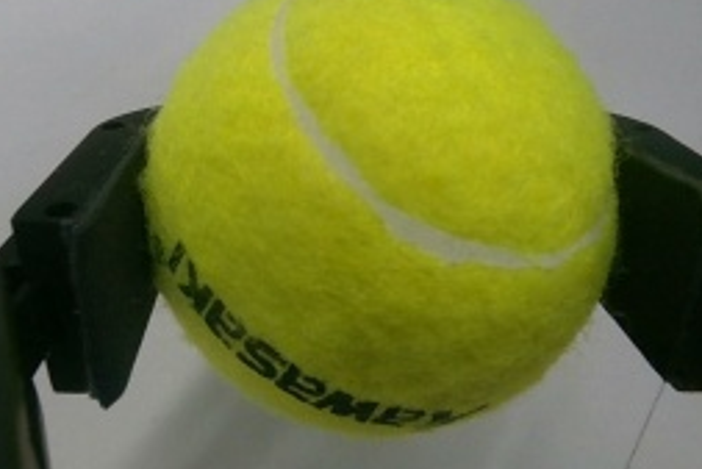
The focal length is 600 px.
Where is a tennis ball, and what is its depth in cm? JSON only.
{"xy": [381, 195], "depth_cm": 6.9}
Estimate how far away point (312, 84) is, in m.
0.073
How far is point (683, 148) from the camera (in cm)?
9.3
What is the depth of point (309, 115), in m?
0.072
